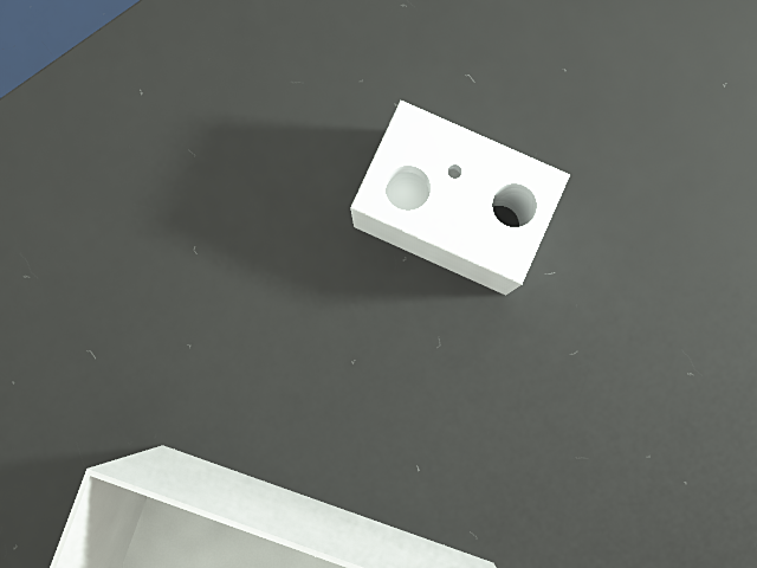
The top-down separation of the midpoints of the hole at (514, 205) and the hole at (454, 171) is 3.2 cm.
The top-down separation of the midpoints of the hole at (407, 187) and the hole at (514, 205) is 5.1 cm.
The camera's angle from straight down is 6 degrees.
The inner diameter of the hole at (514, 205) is 2.1 cm.
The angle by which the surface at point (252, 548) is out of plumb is 90 degrees.
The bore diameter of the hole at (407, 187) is 2.2 cm.
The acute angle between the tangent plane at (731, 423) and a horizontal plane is 0 degrees.
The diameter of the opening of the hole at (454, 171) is 0.7 cm.
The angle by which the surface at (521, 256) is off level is 0 degrees.
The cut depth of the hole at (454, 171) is 1.0 cm.
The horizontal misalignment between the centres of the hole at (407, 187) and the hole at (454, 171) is 2.4 cm.
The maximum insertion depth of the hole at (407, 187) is 1.4 cm.
